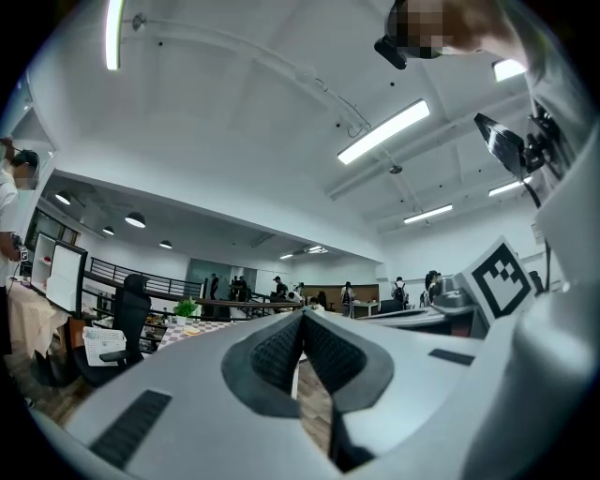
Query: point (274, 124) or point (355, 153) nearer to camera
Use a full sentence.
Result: In the depth comparison of point (274, 124) and point (355, 153), the closer one is point (355, 153).
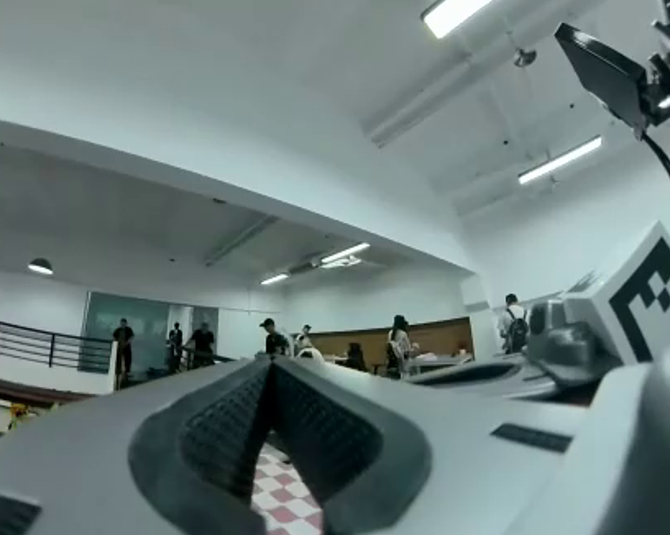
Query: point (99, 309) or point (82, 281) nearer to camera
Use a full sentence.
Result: In the depth comparison of point (99, 309) and point (82, 281), the closer one is point (82, 281).
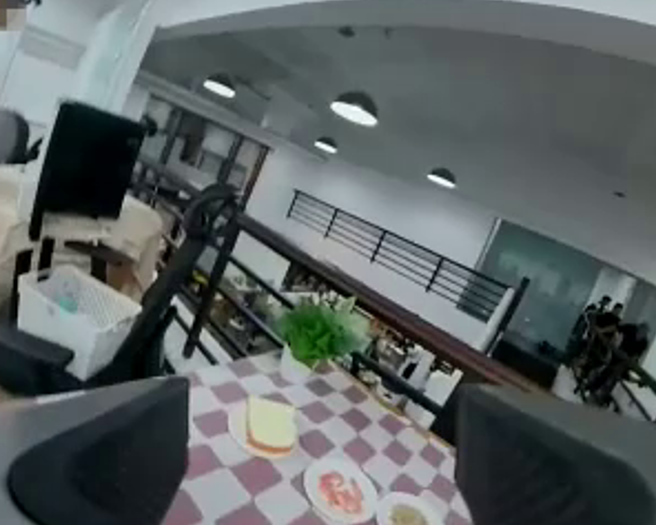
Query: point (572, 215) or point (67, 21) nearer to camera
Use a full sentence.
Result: In the depth comparison of point (572, 215) and point (67, 21), the closer one is point (67, 21).
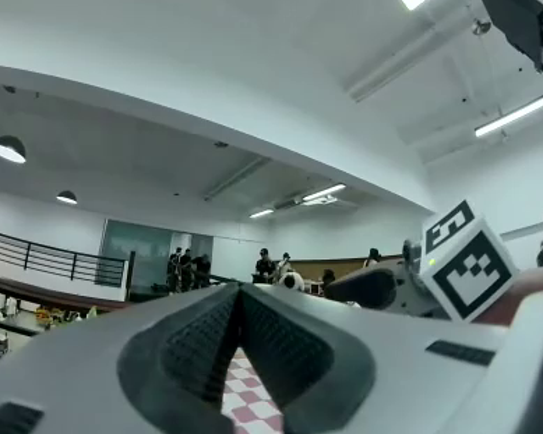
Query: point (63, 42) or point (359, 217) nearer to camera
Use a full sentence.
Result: In the depth comparison of point (63, 42) and point (359, 217), the closer one is point (63, 42).
